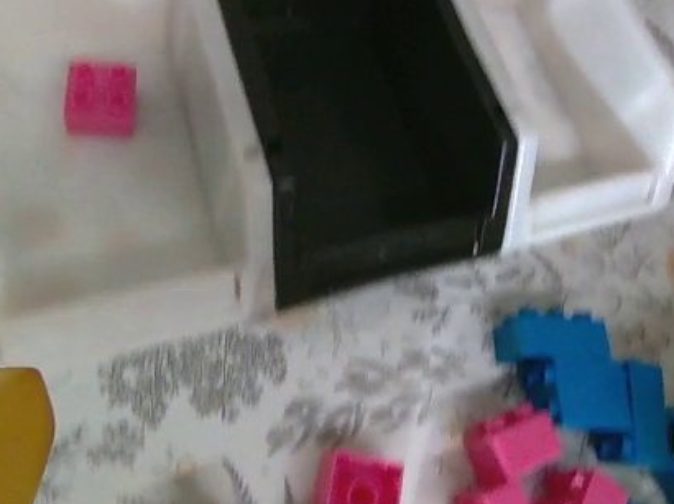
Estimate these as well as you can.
[INFO] the magenta brick seen at (99, 89) horizontal side vs hand: left
[INFO] the black tray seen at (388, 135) horizontal side vs hand: right
